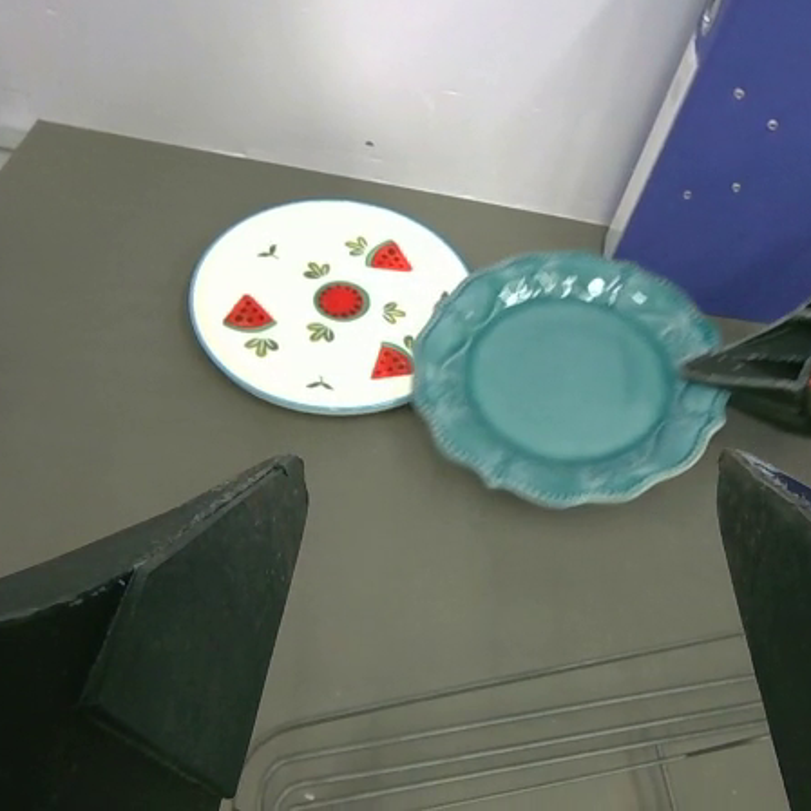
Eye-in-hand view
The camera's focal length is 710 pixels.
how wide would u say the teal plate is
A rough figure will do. 0.18 meters
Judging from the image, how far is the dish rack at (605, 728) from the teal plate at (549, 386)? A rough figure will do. 0.21 meters
